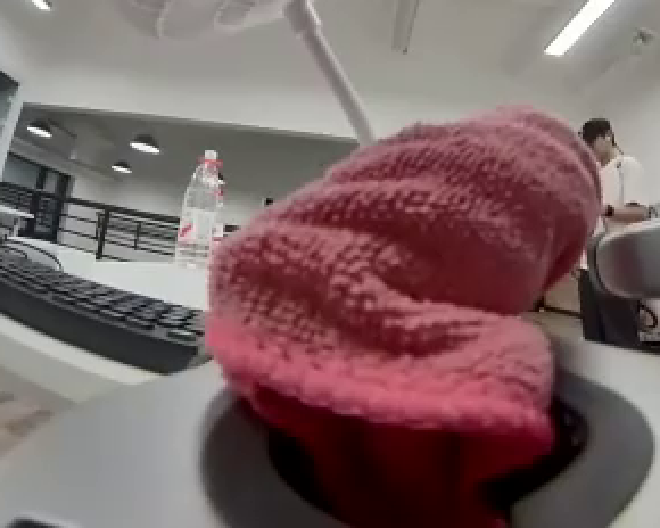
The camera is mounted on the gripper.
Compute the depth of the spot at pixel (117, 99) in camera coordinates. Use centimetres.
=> 366.9 cm.
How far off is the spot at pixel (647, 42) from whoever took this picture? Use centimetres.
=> It's about 174.1 cm away.
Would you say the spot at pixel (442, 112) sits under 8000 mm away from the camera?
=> yes
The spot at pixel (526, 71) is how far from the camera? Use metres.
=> Its depth is about 3.170 m.
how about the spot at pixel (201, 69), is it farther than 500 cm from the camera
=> no
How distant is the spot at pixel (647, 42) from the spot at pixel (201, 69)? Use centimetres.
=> It comes to 478.8 cm.
